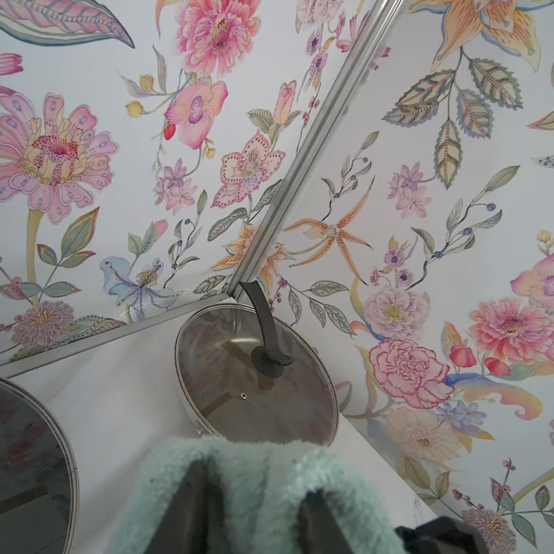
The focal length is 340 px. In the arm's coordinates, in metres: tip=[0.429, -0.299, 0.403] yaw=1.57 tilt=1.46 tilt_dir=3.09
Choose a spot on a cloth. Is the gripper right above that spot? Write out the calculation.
Cloth: pixel (256, 517)
Going straight down, the gripper lands at: (249, 481)
Error right in the picture: about 0.001 m
Error up in the picture: about -0.010 m
Picture right, in the arm's axes = (cos(yaw), sin(yaw)) = (cos(1.57), sin(1.57)) = (0.001, 1.000)
Picture up, in the arm's axes = (-sin(yaw), cos(yaw)) = (-1.000, 0.001)
Move = error right * picture right + error up * picture up = 0.001 * (0.001, 1.000) + (-0.010) * (-1.000, 0.001) = (0.010, 0.001) m
Target = tip + move = (0.429, -0.299) + (0.010, 0.001) = (0.439, -0.298) m
Length of the move = sqrt(0.010^2 + 0.001^2) = 0.010 m
Lined up (within 0.02 m)? 0.010 < 0.02, so yes
